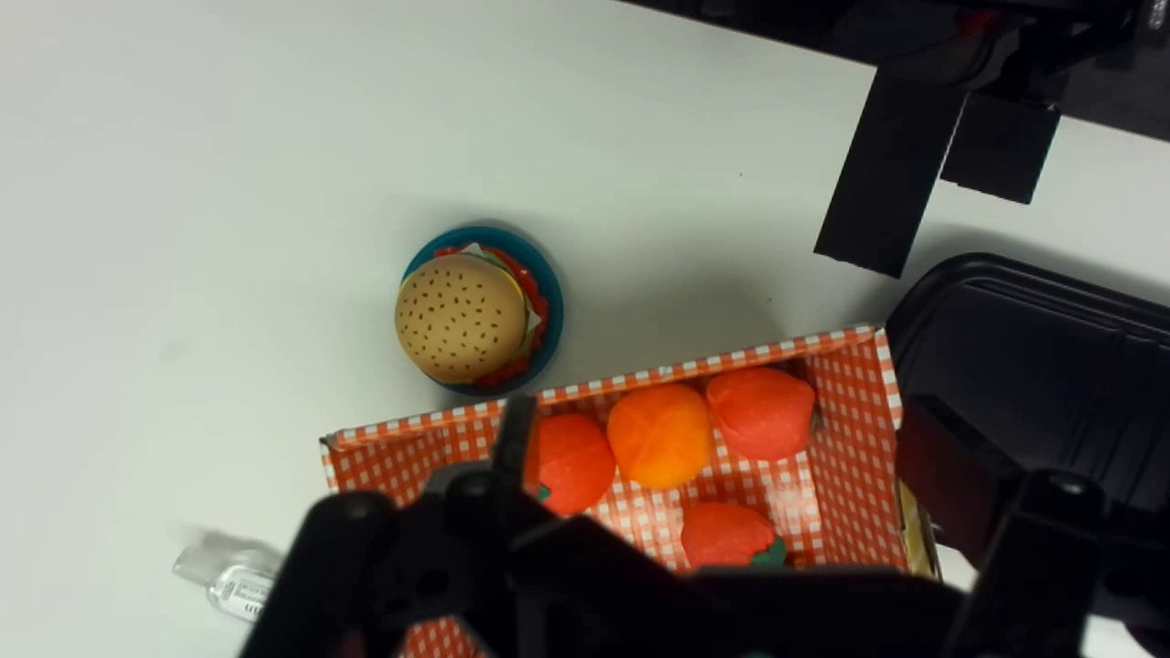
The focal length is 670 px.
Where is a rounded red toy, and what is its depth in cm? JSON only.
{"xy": [760, 411], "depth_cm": 34.6}
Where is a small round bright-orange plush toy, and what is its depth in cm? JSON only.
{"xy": [660, 437], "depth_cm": 36.0}
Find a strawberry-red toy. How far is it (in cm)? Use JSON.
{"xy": [722, 535], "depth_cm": 36.4}
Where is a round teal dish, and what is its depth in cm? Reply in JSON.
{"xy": [538, 260], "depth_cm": 39.2}
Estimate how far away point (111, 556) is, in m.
0.45
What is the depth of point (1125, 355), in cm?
37.8
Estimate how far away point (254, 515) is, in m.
0.43
